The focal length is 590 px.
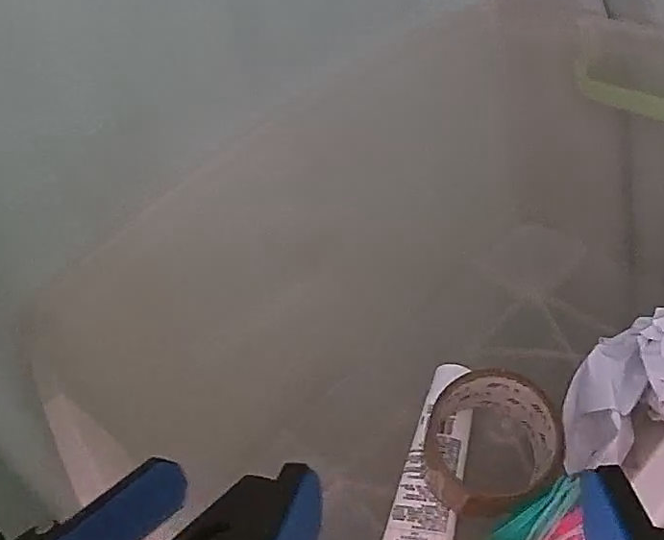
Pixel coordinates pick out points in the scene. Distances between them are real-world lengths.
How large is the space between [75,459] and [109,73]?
210 millimetres

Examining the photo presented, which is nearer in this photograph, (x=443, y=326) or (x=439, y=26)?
(x=439, y=26)

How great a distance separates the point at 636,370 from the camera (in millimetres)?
316

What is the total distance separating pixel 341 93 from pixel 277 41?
0.07 m

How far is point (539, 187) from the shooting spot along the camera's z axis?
525mm

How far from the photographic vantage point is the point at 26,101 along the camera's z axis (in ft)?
0.95

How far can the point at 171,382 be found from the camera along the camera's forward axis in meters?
0.40

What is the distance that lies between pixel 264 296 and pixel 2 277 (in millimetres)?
188

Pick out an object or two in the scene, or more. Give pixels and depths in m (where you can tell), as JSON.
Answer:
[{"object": "light green latch", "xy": [663, 107], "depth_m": 0.366}, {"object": "white tube", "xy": [426, 490]}]

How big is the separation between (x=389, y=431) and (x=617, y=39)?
353mm

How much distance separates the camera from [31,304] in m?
0.32

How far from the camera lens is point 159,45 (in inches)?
12.78

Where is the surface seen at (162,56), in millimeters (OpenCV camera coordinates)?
(-105, -128, 328)

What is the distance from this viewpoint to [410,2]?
1.346 feet

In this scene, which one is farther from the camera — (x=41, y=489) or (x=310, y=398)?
(x=310, y=398)

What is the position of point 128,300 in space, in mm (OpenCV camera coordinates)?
(-132, 18, 363)

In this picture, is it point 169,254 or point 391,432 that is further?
point 391,432

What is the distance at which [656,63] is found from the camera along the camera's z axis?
1.151ft
